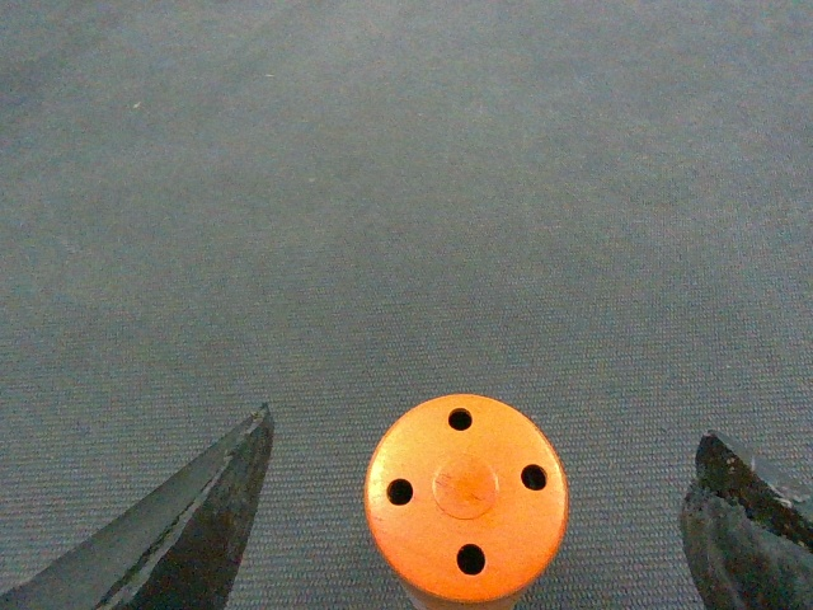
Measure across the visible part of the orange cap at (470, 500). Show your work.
Actual size ≈ 4.2 cm
Edge pixels: (366, 503), (567, 499)
Apparent size = sqrt((567 - 366)^2 + (503 - 499)^2) = 201 px
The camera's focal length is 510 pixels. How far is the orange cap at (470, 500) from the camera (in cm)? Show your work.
Distance from the camera = focal length * actual size / apparent size = 510 * 4.2 / 201 = 10.7 cm
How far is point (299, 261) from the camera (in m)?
0.27
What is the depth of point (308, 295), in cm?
25.4
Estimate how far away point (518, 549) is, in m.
0.10
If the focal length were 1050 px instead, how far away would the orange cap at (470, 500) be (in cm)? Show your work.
Distance from the camera = focal length * actual size / apparent size = 1050 * 4.2 / 201 = 21.9 cm
